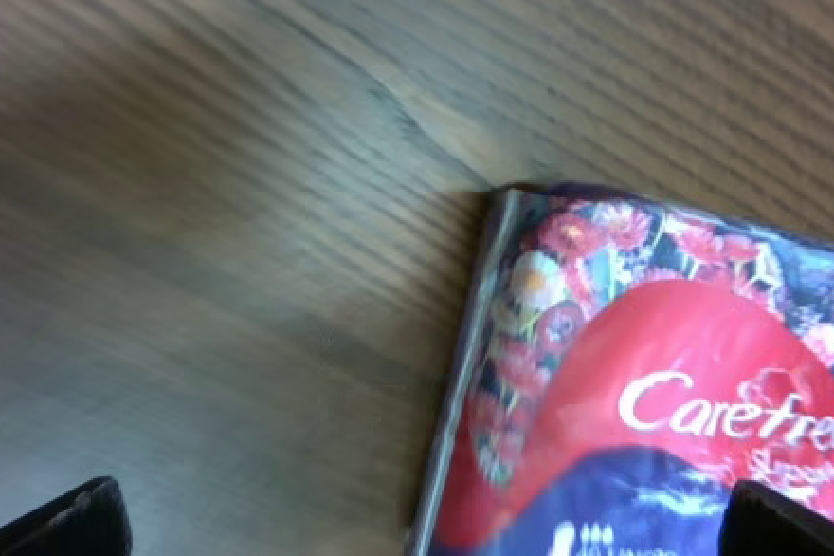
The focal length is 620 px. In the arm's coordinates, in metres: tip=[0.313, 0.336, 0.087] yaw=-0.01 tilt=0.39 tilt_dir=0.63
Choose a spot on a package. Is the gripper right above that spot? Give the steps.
Package: at (685, 348)
Spot straight below the gripper: (322, 345)
Error right in the picture ≈ 0.079 m
Error up in the picture ≈ 0.010 m
Picture right, in the arm's axes = (cos(yaw), sin(yaw)) = (cos(-0.01), sin(-0.01)) = (1.000, -0.010)
Picture up, in the arm's axes = (-sin(yaw), cos(yaw)) = (0.010, 1.000)
Move = error right × picture right + error up × picture up = 0.079 × (1.000, -0.010) + 0.010 × (0.010, 1.000) = (0.079, 0.009) m
New position = tip + move = (0.313, 0.336) + (0.079, 0.009) = (0.392, 0.345) m
Length of the move = √(0.079² + 0.009²) = 0.080 m
Lined up (within 0.02 m)? 0.080 ≥ 0.02, so no
